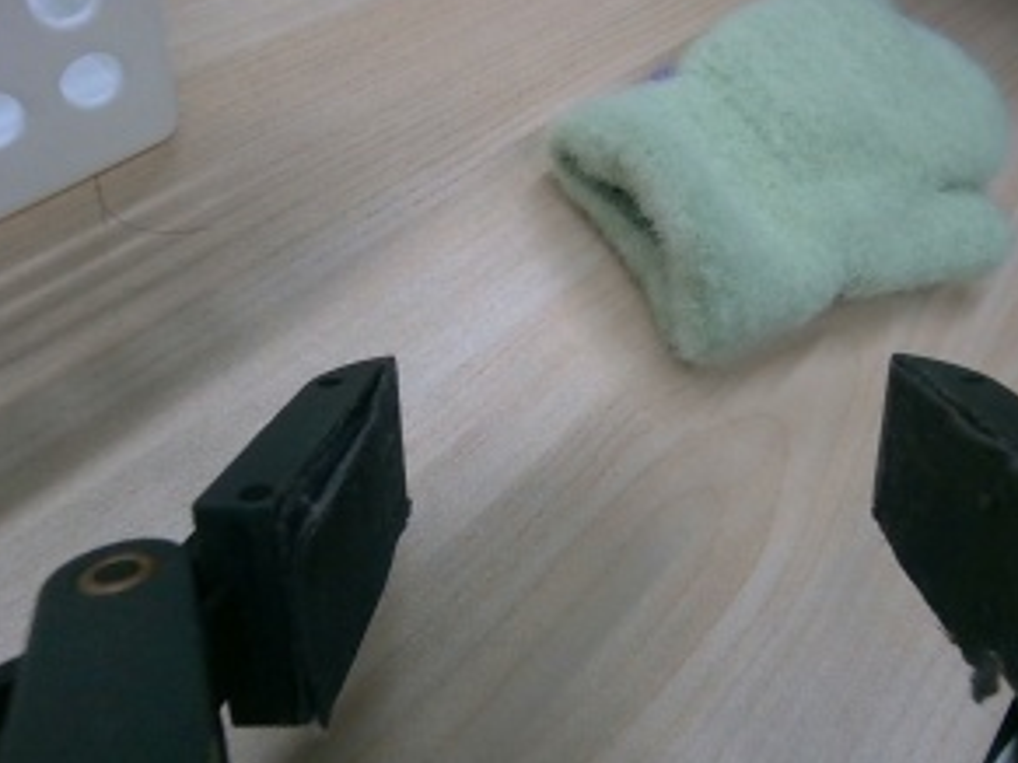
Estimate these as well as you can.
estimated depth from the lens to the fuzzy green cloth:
15 centimeters
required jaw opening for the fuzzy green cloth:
7 centimeters
